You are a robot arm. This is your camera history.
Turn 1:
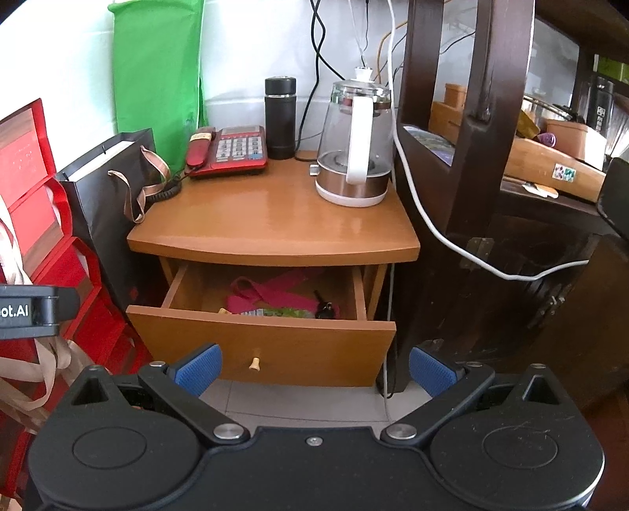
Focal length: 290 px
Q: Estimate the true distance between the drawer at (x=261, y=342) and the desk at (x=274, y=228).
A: About 18.3 cm.
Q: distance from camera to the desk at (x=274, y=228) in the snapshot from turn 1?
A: About 46.0 cm.
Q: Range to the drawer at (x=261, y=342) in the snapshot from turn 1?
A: About 39.3 cm.
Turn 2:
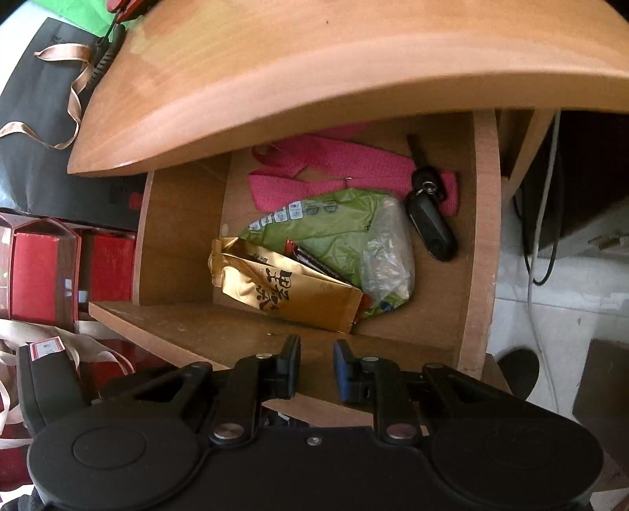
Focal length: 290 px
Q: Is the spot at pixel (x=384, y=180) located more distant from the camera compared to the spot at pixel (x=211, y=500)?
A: Yes.
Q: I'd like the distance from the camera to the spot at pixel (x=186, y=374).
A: About 7.9 cm.
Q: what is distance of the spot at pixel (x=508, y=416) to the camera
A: About 5.1 cm.
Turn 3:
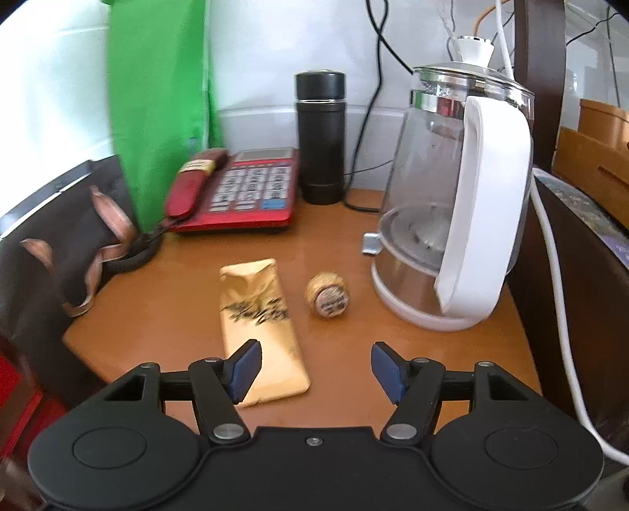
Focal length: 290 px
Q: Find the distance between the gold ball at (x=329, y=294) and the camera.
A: About 22.2 cm.
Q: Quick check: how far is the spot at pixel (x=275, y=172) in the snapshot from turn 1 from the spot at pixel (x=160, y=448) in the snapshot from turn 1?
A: About 62.4 cm.
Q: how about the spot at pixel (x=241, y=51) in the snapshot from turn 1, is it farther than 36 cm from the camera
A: Yes.
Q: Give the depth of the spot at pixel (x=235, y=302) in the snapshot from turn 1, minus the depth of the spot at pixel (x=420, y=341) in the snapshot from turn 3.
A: 36.1 cm.
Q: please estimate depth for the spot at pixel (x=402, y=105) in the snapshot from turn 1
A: About 54.0 cm.
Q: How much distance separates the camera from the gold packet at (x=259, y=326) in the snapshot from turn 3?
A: About 22.2 cm.
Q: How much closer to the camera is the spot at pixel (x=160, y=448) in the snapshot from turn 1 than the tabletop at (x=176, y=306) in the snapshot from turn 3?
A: 22.3 cm.
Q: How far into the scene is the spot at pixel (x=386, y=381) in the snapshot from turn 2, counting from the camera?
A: About 7.9 cm.
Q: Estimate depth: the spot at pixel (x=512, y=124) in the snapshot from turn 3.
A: About 9.9 cm.
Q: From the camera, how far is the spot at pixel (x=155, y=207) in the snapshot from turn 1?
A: About 50.4 cm.
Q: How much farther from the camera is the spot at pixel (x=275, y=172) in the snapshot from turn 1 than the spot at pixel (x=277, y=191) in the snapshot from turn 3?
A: 23.8 cm.
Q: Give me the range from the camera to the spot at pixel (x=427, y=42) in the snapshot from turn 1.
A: About 43.3 cm.
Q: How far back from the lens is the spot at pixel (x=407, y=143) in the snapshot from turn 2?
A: About 23.2 cm.
